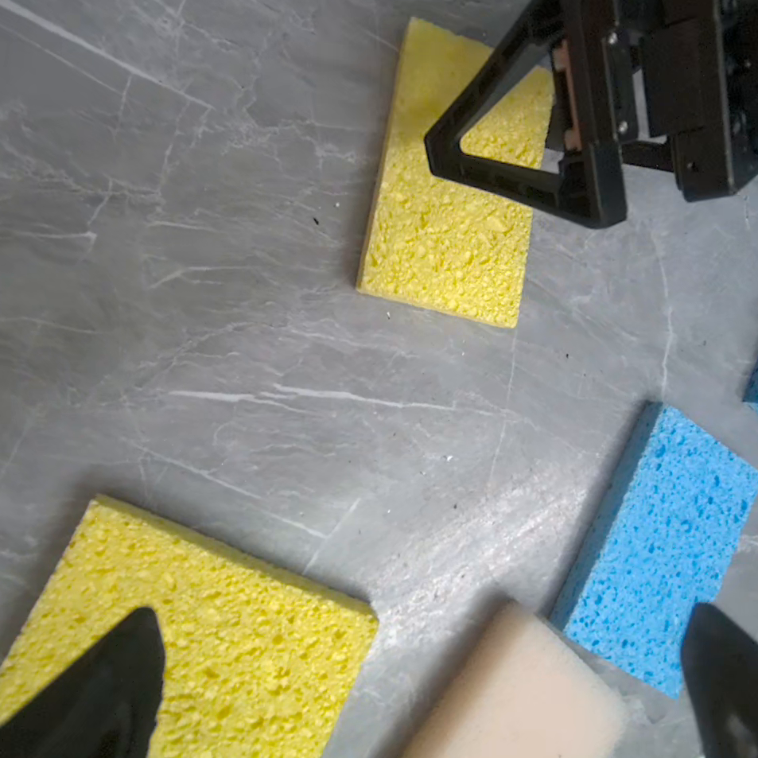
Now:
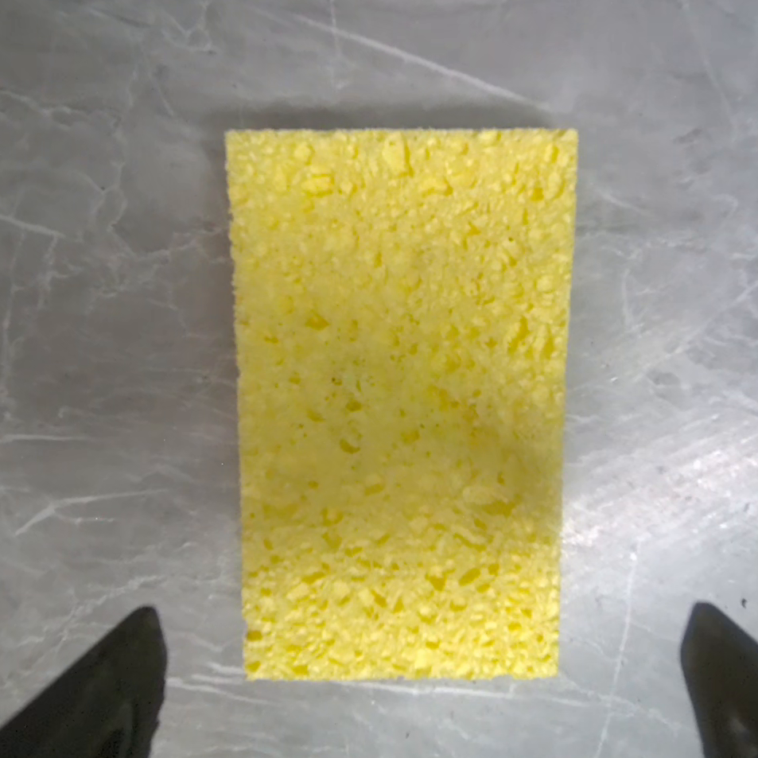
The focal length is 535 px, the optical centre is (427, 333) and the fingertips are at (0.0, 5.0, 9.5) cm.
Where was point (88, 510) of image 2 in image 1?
[204, 275]
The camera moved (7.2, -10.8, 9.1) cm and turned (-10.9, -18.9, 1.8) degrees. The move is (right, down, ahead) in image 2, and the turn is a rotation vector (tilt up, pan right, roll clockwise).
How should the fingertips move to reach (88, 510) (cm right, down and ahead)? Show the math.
Match in image 1: (204, 275)
Lens distortion: small
With the camera's turn undone = (204, 275) rotated by (10.9, 18.9, -1.8) degrees = (385, 181)
Parallax in y = 181 - 510 = -329 px
Pixels from centre = 181 - 333 = -152 px
Depth = (focal length · move down - pixels from centre · move ahead) / parallax = (535 · (-10.8) - (-152) · 9.1) / (-329) = (-5778 - (-1383.2)) / (-329) = -4394.8 / (-329) = 13.4 cm
Right of the camera ≈ -8.5 cm
Down from the camera ≈ 4.2 cm
From the fingertips = (right, down, depth) - fingertips = (-8.5, 4.2, 13.4) - (0.0, 5.0, 9.5) = (-8.5, -0.8, 3.9) cm
Between the fingers? no
